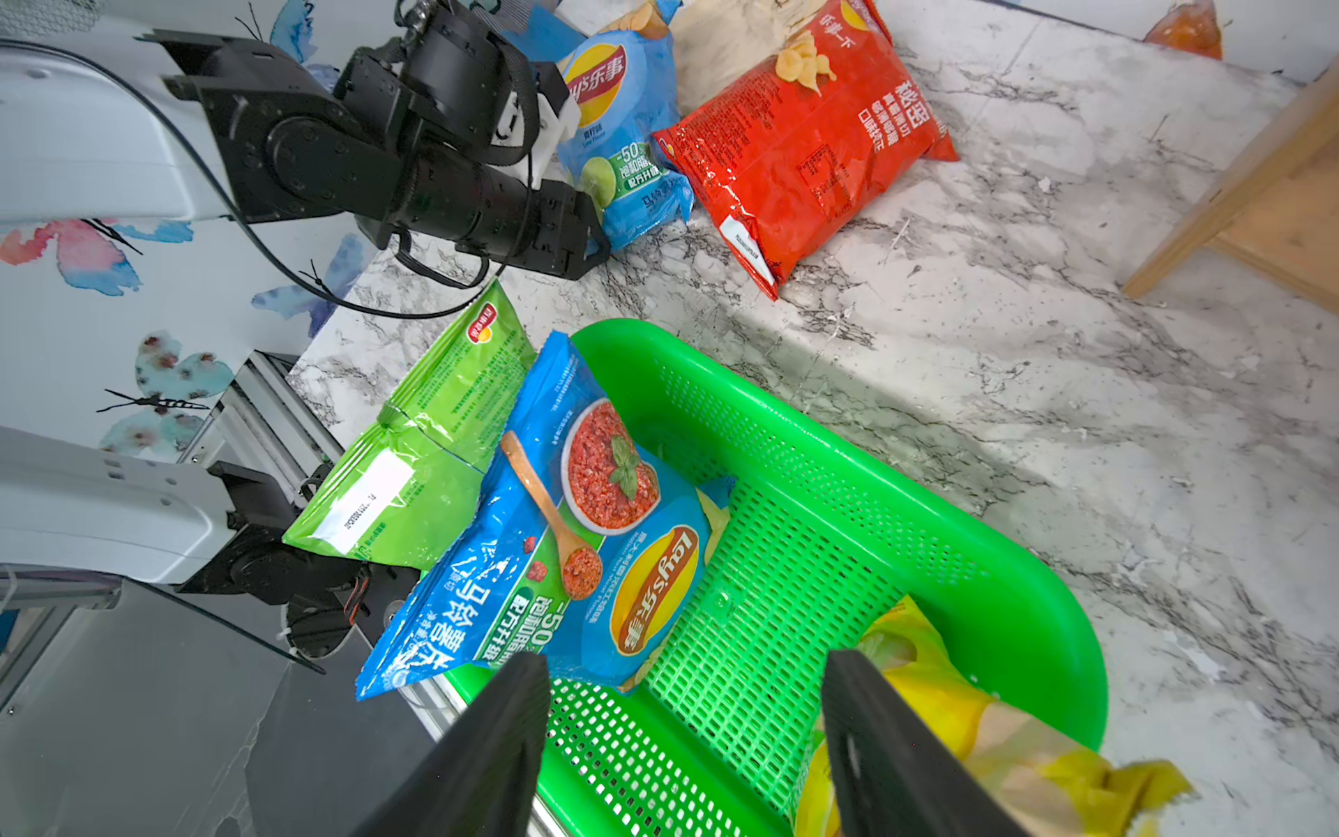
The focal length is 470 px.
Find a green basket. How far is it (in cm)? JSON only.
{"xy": [676, 759], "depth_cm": 33.9}
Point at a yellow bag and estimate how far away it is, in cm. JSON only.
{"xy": [1043, 777], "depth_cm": 15.9}
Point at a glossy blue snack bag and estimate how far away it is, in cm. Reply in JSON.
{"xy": [593, 608], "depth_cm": 24.8}
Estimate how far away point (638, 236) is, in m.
0.44
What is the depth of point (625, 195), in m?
0.41
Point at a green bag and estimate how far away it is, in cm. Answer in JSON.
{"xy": [392, 507], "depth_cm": 24.9}
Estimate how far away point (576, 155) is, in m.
0.41
